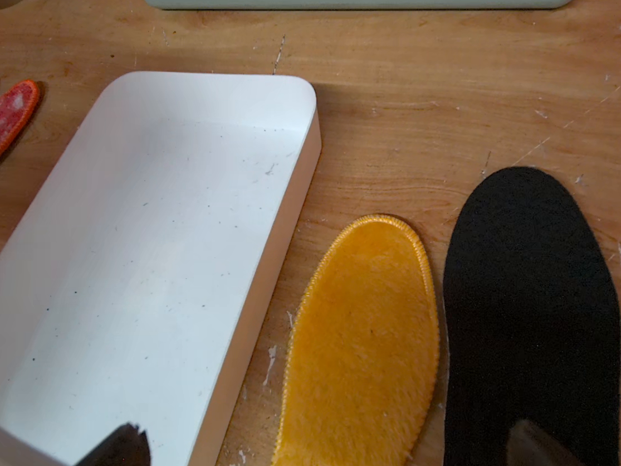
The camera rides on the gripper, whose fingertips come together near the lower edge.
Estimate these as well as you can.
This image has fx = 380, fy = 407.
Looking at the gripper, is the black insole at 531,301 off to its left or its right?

right

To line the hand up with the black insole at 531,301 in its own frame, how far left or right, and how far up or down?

4.1 in to the right, 1.1 in down

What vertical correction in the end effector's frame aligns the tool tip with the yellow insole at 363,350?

2.3 in down

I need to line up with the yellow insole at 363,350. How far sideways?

0.8 in to the right

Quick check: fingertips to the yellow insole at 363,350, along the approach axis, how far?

3.7 in

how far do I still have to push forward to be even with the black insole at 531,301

3.7 in

